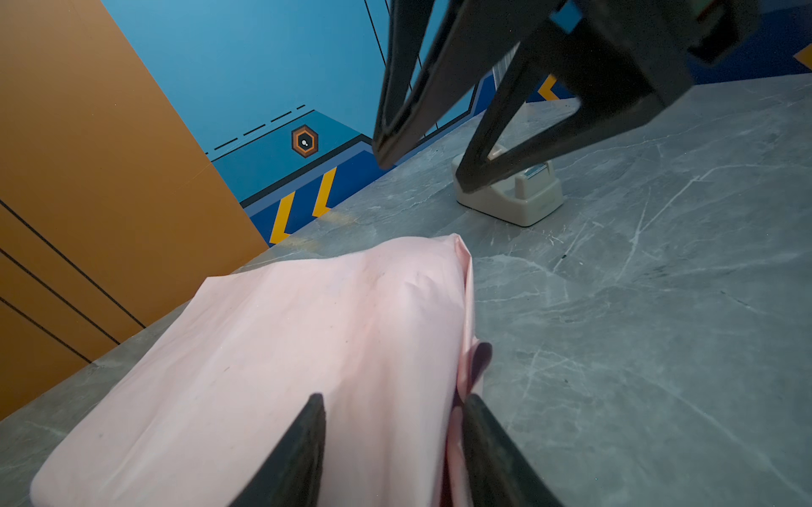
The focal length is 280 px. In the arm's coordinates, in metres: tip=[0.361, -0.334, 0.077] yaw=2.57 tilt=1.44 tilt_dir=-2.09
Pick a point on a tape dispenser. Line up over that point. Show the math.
Tape dispenser: at (514, 197)
Where the gripper would land: (448, 501)
Gap right in the image: about 0.103 m
Gap up in the image: about 0.199 m
Image right, in the arm's axes = (cos(yaw), sin(yaw)) = (cos(2.57), sin(2.57)) = (-0.841, 0.541)
Image up, in the arm's axes = (-sin(yaw), cos(yaw)) = (-0.541, -0.841)
Move = gap right * image right + gap up * image up = 0.103 * (-0.841, 0.541) + 0.199 * (-0.541, -0.841) = (-0.194, -0.112) m
Goal = tip + move = (0.361, -0.334) + (-0.194, -0.112) = (0.167, -0.446) m
Length of the move = sqrt((-0.194)^2 + (-0.112)^2) = 0.224 m
Lined up already (within 0.02 m)? 0.224 >= 0.02, so no
